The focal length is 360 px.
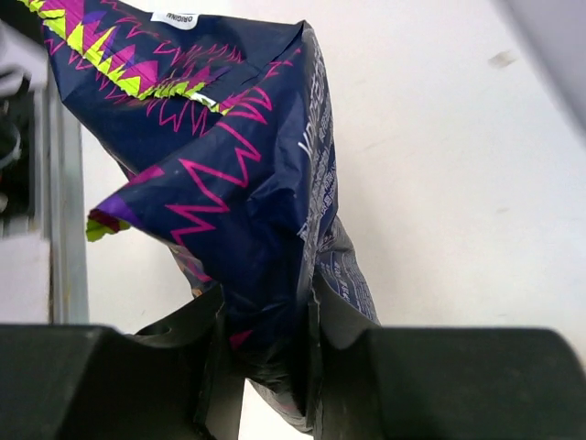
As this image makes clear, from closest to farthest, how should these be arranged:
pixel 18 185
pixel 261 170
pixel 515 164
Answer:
pixel 261 170
pixel 18 185
pixel 515 164

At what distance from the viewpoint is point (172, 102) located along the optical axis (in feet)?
0.383

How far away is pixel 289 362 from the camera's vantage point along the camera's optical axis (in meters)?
0.106

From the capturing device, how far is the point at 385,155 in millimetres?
499

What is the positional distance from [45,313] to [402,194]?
0.457 meters

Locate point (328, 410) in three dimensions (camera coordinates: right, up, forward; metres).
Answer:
(0.006, -0.034, 0.066)

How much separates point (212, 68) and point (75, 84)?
52mm

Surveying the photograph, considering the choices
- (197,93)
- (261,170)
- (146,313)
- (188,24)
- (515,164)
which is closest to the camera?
(261,170)

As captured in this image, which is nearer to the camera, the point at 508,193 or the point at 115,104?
the point at 115,104

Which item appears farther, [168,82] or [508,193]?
[508,193]

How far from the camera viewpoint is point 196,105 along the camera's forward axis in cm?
11.3

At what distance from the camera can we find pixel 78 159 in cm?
48.9

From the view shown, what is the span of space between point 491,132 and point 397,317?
31.1cm

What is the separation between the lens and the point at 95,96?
0.127 meters

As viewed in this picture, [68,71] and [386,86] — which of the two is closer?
[68,71]

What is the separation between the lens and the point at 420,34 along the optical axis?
23.06 inches

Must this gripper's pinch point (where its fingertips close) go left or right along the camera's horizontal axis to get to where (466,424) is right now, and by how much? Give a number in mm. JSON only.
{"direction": "right", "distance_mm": 21}

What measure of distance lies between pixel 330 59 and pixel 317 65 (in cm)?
49.4

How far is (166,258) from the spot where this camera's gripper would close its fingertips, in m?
0.324

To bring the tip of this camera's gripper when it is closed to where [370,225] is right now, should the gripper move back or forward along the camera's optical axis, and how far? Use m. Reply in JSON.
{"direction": "forward", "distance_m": 0.310}

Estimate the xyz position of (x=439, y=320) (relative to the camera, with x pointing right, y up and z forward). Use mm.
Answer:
(171, -111, 418)

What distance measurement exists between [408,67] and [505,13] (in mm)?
222

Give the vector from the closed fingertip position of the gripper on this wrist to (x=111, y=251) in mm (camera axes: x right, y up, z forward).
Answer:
(-217, -15, 287)

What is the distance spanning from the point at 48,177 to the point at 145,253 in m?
0.185

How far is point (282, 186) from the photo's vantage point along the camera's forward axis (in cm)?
8.6

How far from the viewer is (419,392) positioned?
31 millimetres

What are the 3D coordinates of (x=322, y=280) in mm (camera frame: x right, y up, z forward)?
(9, -17, 115)
